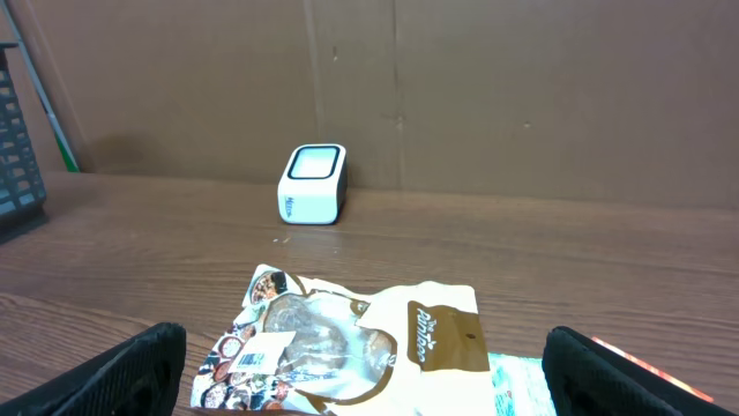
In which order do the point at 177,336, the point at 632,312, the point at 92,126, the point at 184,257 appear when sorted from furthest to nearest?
the point at 92,126 > the point at 184,257 > the point at 632,312 > the point at 177,336

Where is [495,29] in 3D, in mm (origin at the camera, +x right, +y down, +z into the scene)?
(178, -242, 511)

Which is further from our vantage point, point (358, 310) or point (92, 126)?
point (92, 126)

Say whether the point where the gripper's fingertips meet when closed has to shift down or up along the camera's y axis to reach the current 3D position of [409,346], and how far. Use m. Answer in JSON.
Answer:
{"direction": "down", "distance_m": 0.074}

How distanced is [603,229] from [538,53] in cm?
25.1

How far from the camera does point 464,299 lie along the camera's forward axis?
353 millimetres

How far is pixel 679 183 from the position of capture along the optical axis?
1.693 feet

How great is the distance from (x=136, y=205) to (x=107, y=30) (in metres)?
0.356

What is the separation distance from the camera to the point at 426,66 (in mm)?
561

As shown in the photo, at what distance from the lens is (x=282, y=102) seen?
0.666m

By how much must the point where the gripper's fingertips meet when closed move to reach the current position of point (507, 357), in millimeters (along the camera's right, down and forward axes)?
(105, 78, 183)

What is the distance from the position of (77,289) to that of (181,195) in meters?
0.282

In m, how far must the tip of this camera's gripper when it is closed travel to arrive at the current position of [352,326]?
0.252

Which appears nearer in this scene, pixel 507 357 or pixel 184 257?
pixel 507 357

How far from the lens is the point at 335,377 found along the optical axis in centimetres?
28.9

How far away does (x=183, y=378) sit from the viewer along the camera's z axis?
32.0cm

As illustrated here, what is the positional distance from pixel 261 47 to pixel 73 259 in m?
0.430

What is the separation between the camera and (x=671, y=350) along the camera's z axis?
0.310 meters

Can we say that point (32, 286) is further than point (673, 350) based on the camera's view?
Yes

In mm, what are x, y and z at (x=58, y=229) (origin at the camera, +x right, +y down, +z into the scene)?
(-508, 38, 612)

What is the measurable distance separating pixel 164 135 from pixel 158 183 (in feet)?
0.335

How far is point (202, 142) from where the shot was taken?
0.766 meters

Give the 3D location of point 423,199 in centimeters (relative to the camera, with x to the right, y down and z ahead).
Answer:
(9.3, -1.1, 61.6)

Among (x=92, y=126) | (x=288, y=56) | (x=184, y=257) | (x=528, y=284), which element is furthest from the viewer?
(x=92, y=126)

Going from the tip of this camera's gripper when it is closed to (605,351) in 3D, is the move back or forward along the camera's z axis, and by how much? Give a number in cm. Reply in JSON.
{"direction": "back", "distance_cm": 1.8}

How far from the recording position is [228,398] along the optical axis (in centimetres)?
27.7

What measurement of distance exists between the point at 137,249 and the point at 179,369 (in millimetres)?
519
